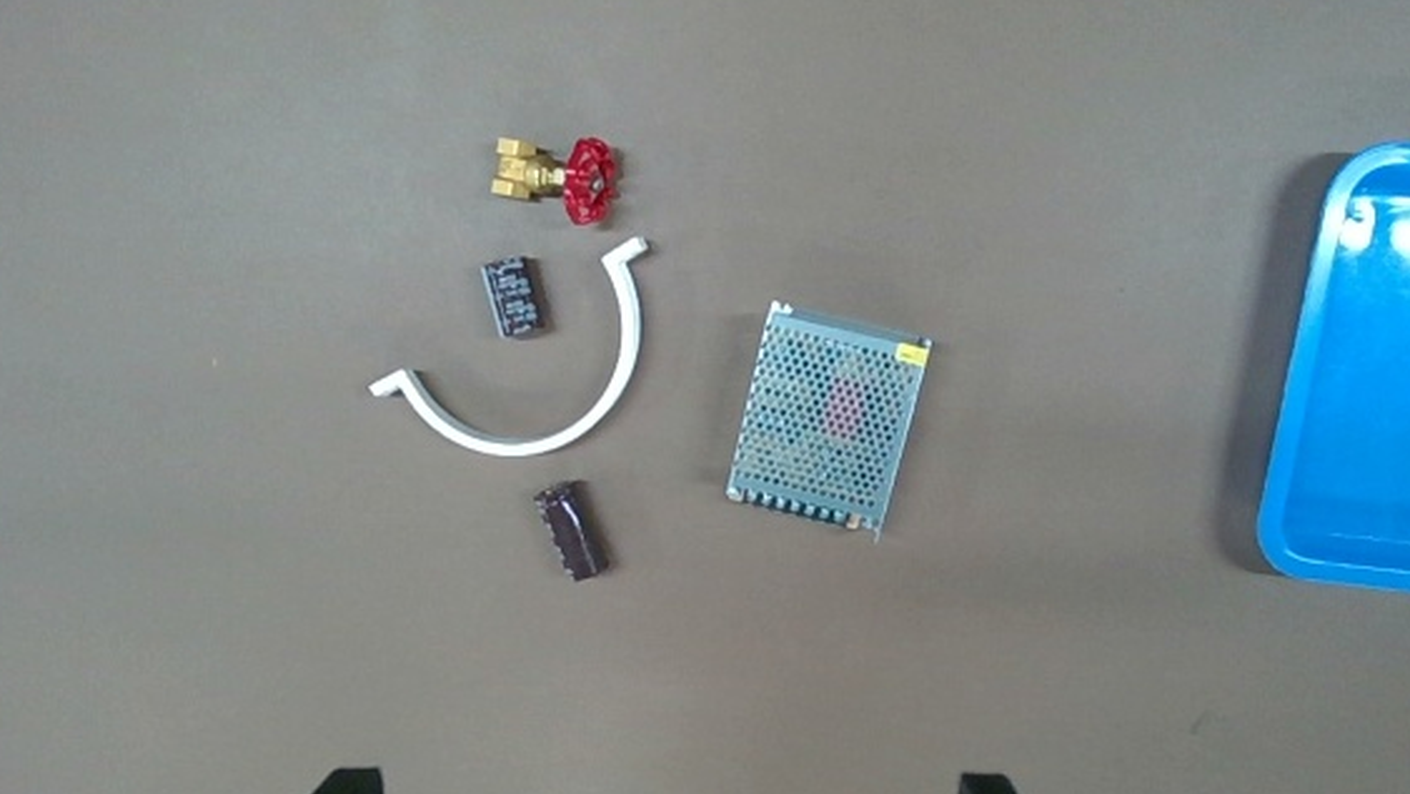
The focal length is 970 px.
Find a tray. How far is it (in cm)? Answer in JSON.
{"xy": [1403, 374], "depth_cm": 60.2}
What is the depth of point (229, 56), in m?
0.604
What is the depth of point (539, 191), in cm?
59.3
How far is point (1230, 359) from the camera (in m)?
0.608
